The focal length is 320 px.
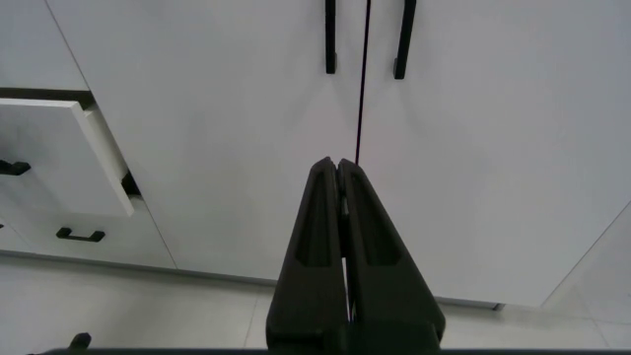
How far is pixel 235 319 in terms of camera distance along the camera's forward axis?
72.7 centimetres

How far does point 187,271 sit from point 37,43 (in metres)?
0.564

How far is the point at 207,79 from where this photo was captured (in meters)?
0.403

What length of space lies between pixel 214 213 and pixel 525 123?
0.479 meters

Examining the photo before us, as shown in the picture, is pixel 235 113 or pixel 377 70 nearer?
pixel 377 70

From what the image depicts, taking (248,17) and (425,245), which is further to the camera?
(425,245)

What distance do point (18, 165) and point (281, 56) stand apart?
20.08 inches

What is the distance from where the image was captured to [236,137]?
1.484 ft

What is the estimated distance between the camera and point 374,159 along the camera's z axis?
0.439 metres

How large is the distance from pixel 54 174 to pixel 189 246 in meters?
0.263

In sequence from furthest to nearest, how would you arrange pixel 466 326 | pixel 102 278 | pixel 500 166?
pixel 102 278, pixel 466 326, pixel 500 166

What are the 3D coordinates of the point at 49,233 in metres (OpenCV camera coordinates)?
(-0.583, 0.121, 0.706)

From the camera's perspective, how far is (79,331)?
72.5 centimetres

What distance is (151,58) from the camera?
399 millimetres

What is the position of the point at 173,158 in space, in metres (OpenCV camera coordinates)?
(-0.219, -0.031, 0.499)

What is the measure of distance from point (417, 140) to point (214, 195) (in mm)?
331

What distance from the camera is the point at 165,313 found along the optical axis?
74.5 centimetres

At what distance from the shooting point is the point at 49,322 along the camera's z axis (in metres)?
0.743

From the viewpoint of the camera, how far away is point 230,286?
78.2 centimetres

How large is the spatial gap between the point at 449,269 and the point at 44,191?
0.758 metres

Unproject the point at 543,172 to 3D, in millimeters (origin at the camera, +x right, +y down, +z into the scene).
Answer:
(295, -8, 415)

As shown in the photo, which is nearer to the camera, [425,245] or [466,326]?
[425,245]

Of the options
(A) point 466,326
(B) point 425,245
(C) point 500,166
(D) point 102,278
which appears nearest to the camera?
(C) point 500,166
